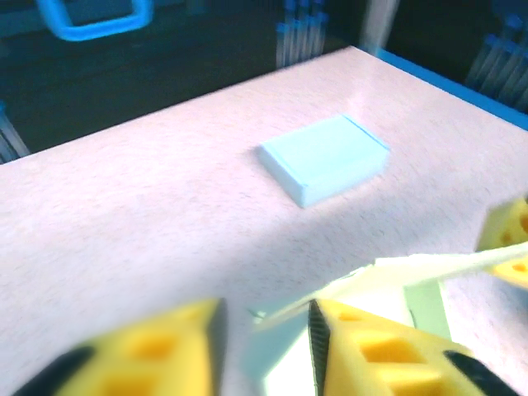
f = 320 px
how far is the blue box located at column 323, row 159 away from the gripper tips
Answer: roughly 36.1 cm
